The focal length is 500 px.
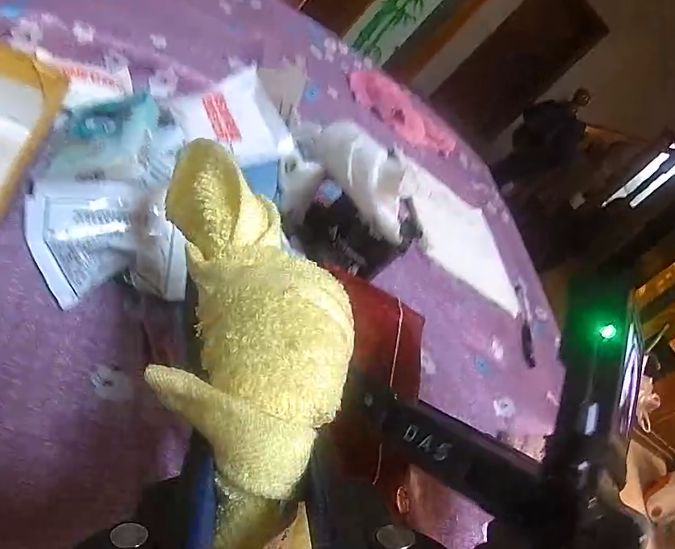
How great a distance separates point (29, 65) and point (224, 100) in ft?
0.410

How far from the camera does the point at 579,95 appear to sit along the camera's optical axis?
9.192ft

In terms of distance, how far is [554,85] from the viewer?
3994 mm

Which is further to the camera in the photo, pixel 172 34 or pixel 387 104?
pixel 387 104

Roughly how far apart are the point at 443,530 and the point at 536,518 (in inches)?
5.41

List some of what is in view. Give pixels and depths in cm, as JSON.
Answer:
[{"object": "yellow towel", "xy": [266, 352], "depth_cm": 12.0}]

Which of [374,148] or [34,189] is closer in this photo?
[34,189]

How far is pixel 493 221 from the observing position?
711 mm

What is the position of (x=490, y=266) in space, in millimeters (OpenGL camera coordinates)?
(188, 12, -583)

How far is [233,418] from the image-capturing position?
108 millimetres

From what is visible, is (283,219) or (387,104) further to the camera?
(387,104)

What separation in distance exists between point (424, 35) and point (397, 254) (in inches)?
48.79

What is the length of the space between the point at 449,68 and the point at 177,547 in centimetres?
444.2

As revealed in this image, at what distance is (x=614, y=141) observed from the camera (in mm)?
3041

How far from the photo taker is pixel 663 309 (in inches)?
75.91

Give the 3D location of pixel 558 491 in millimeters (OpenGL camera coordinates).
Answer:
(80, -72, -147)

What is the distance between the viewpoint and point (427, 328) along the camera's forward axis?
39.4 centimetres

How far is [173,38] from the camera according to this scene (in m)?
0.418
